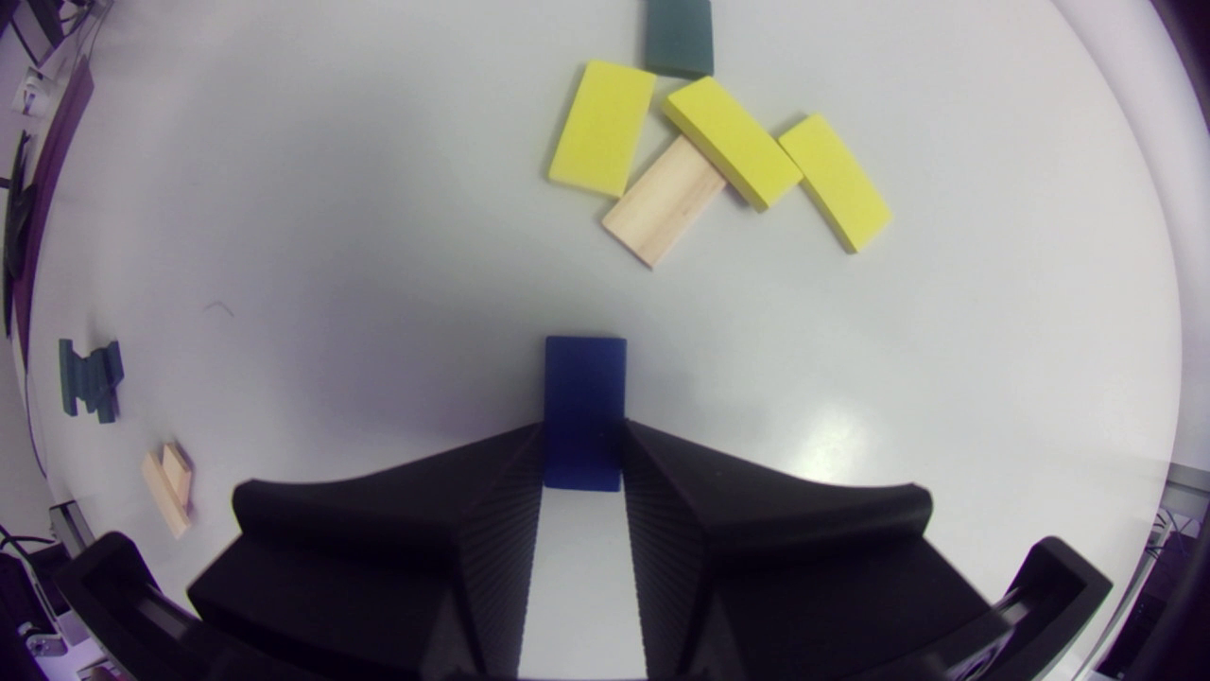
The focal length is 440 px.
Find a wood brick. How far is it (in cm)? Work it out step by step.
Pixel: (662, 202)
Edges: (639, 178), (691, 225)
Apparent size = √((691 − 639)² + (225 − 178)²) = 70 px
Actual size ≈ 1.9 cm
Depth = focal length × actual size ÷ apparent size = 440 × 1.9 ÷ 70 = 11.9 cm
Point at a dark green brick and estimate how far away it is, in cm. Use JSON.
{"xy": [680, 37], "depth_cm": 11.2}
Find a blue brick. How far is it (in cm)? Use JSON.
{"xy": [585, 378], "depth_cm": 12.4}
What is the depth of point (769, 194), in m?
0.107
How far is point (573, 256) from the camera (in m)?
0.118
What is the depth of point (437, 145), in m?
0.119
